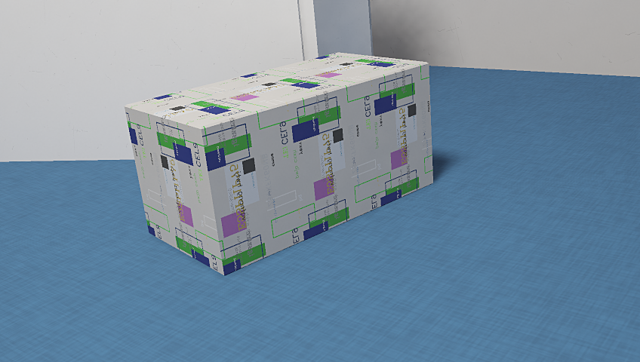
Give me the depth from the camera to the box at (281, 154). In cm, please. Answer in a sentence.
The distance between the lens and the box at (281, 154) is 30.0cm.

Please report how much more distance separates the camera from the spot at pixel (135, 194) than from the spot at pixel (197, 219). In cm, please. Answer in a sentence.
The additional distance from the camera to the spot at pixel (135, 194), beyond the spot at pixel (197, 219), is 10.2cm.

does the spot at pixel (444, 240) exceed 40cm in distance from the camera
No.

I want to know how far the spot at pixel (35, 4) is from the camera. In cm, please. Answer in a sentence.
The depth of the spot at pixel (35, 4) is 43.9cm.

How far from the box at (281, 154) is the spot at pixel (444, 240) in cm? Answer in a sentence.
From the spot at pixel (444, 240) to the box at (281, 154) it is 8.2cm.

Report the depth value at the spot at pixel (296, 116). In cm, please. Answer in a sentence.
Seen from the camera, the spot at pixel (296, 116) lies at a depth of 30.1cm.

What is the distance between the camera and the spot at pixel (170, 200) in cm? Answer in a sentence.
The camera's distance to the spot at pixel (170, 200) comes out to 31.2cm.

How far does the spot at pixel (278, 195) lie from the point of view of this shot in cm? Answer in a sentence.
The estimated depth of the spot at pixel (278, 195) from the camera is 30.3cm.

